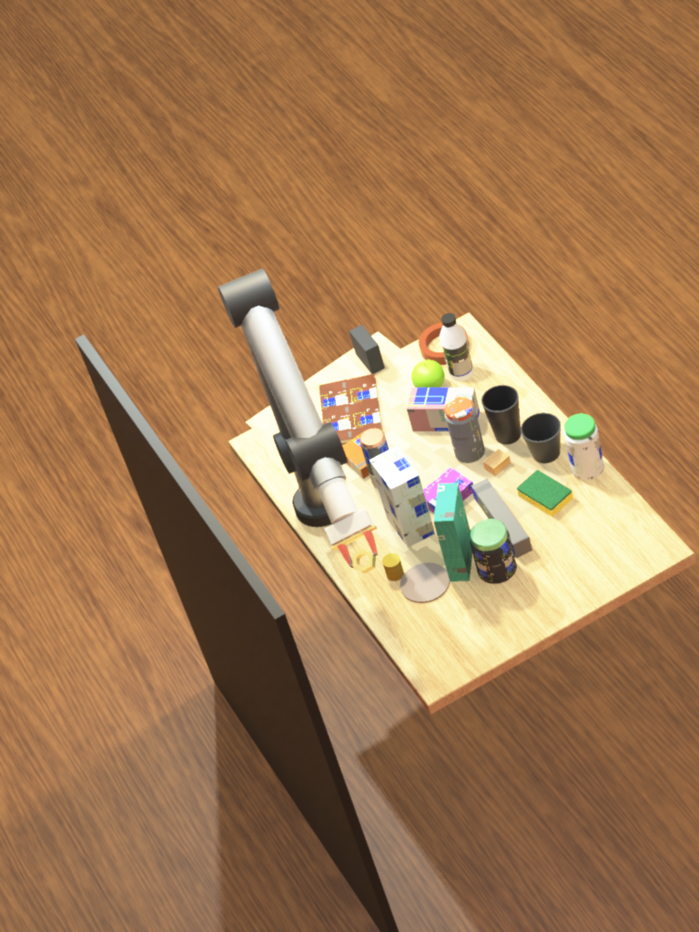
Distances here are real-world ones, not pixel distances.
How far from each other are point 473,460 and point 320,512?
0.330 meters

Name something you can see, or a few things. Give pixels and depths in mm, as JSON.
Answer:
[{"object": "nut", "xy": [369, 566], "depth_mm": 4367}, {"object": "cylinder", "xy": [392, 567], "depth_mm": 4592}]

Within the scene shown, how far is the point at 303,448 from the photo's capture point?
4413mm

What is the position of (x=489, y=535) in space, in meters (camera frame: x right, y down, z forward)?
(0.267, 0.133, 4.497)

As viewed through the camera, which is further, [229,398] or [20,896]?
[229,398]

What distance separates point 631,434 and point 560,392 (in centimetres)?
23.9

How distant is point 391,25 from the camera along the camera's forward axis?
22.975 ft

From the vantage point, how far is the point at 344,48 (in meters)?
6.975

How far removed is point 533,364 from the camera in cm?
591.8

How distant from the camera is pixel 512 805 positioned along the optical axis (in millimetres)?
5029

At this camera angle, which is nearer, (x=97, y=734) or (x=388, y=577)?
(x=388, y=577)

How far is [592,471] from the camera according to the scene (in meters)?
4.673

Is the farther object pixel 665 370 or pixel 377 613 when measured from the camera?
pixel 665 370

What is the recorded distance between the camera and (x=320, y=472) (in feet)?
14.464

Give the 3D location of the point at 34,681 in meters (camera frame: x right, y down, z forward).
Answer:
(-0.743, 0.507, 5.547)

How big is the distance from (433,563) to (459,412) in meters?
0.312

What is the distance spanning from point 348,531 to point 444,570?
0.302m

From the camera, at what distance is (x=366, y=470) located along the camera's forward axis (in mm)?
4815
